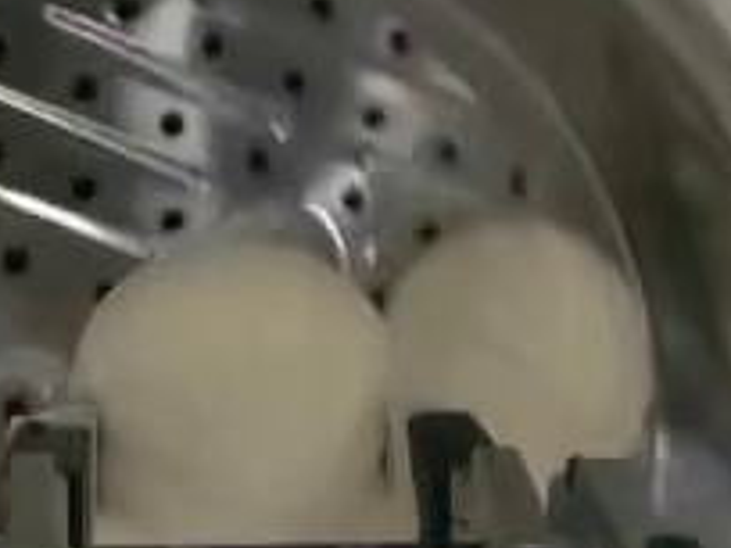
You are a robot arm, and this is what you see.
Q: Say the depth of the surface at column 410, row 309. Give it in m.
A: 0.319
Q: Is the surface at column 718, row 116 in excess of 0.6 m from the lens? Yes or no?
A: No
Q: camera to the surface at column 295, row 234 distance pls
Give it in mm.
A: 316
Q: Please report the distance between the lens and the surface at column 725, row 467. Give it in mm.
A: 341
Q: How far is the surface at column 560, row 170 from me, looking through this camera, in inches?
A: 13.6
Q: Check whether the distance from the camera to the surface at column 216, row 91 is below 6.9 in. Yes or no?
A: No
